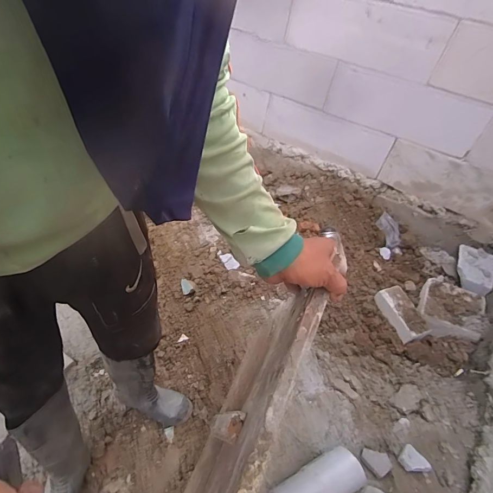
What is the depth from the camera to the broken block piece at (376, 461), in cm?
86.1
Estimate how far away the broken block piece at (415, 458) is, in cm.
85.8
